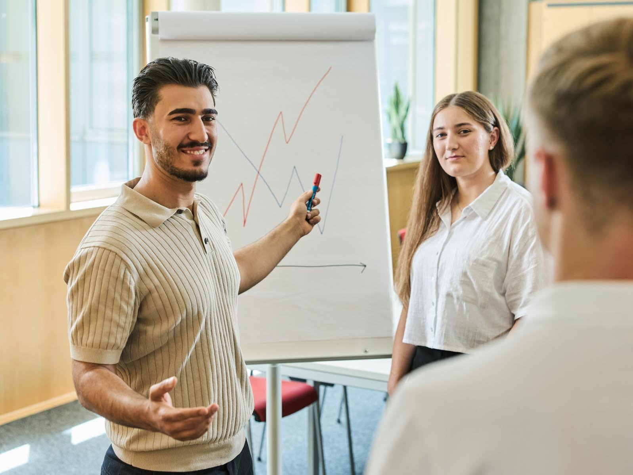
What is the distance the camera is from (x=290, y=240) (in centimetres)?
206

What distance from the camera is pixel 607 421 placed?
55 cm

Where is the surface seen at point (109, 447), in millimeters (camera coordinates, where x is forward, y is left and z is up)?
(1646, 504, -512)

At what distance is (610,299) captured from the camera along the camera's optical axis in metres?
0.58

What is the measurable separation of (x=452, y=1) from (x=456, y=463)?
25.0 feet

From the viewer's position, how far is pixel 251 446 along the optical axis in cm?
276

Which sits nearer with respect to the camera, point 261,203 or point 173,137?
point 173,137

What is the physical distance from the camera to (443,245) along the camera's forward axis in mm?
2234

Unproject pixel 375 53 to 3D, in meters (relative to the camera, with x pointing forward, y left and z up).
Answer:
(2.46, -0.21, 0.67)

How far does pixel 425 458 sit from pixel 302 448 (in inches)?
122

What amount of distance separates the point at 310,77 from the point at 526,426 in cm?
199

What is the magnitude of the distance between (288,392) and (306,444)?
2.79 feet

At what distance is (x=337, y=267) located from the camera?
7.72ft

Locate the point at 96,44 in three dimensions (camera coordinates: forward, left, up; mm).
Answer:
(4246, 1386, 1212)

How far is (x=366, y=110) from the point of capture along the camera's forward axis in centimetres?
243

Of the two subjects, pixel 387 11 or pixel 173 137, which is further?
pixel 387 11

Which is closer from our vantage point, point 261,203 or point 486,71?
point 261,203

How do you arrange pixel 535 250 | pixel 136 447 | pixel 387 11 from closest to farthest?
pixel 136 447, pixel 535 250, pixel 387 11

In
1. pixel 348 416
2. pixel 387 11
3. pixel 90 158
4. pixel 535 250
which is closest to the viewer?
pixel 535 250

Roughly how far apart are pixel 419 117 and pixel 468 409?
719 cm

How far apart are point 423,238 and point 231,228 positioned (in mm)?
671

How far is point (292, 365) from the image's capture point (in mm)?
2887

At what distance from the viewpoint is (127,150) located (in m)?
4.56
